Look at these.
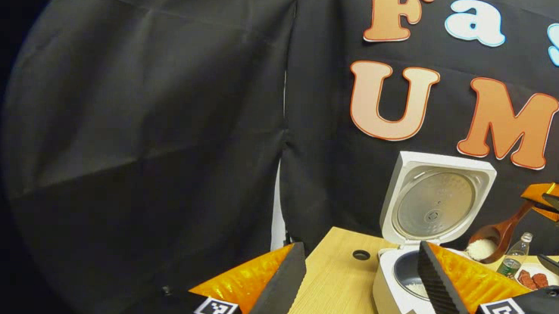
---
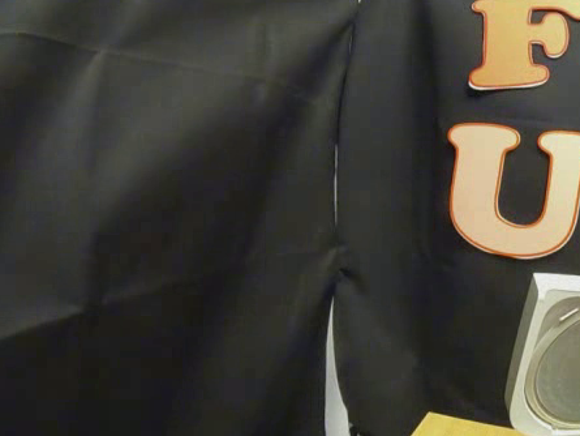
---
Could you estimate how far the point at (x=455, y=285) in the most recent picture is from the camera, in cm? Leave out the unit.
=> 86.1
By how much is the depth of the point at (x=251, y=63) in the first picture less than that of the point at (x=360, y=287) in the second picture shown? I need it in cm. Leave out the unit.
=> 22.5
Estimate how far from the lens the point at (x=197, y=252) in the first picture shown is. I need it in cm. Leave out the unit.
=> 69.7
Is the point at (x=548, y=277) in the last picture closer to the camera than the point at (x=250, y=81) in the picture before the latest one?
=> yes
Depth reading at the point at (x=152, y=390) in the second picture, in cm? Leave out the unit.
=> 60.7
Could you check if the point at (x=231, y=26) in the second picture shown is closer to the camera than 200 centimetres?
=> yes
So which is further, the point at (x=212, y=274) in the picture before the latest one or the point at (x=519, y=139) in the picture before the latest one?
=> point at (x=212, y=274) in the picture before the latest one
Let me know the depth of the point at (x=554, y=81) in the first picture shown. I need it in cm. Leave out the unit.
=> 37.0
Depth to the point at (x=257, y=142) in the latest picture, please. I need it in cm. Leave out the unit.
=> 80.5
